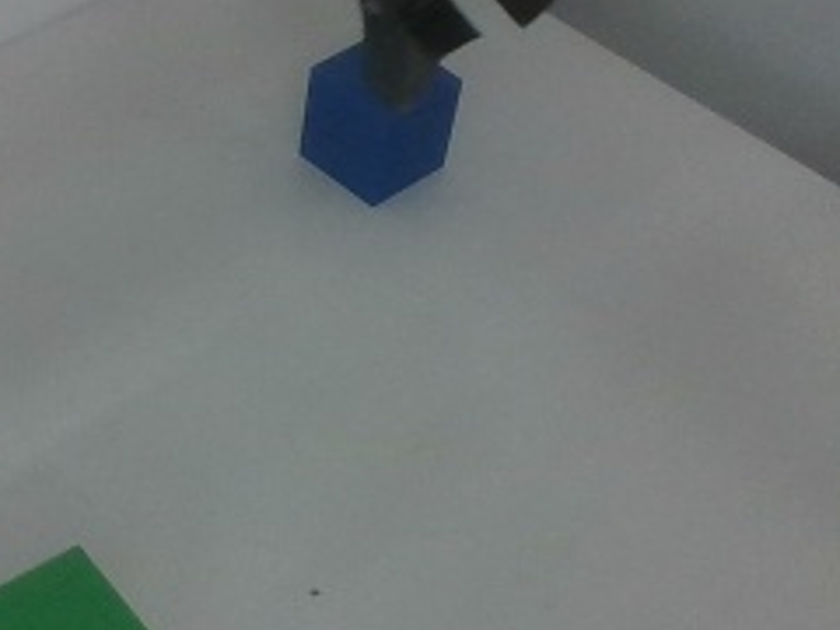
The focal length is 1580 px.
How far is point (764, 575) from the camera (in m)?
0.62
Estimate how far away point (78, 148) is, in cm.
77.5
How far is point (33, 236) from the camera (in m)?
0.73
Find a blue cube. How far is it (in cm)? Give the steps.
Pixel: (369, 145)
Endpoints: (304, 109), (446, 149)
Apparent span = sqrt((446 - 304)^2 + (149 - 109)^2) = 148 px
Physical span ≈ 7.0 cm
Depth = focal length * physical span / apparent span = 1580 * 7.0 / 148 = 74.7 cm
